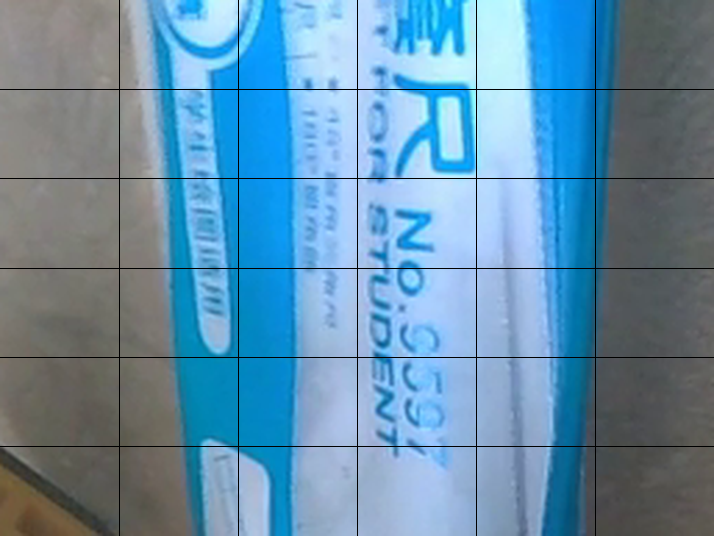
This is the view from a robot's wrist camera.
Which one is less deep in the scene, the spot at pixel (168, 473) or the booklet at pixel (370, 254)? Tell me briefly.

Closer: the booklet at pixel (370, 254)

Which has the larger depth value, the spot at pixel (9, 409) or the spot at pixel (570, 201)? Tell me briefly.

The spot at pixel (9, 409) lies farther out.

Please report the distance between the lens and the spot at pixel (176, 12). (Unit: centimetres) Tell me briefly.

That's 12.1 cm.

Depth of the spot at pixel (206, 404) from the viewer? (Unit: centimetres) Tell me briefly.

I'd say 13.1 cm.

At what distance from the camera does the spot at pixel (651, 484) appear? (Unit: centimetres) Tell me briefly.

I'd say 8.4 cm.

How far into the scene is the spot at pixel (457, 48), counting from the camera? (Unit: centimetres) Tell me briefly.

Roughly 8.3 cm from the viewpoint.

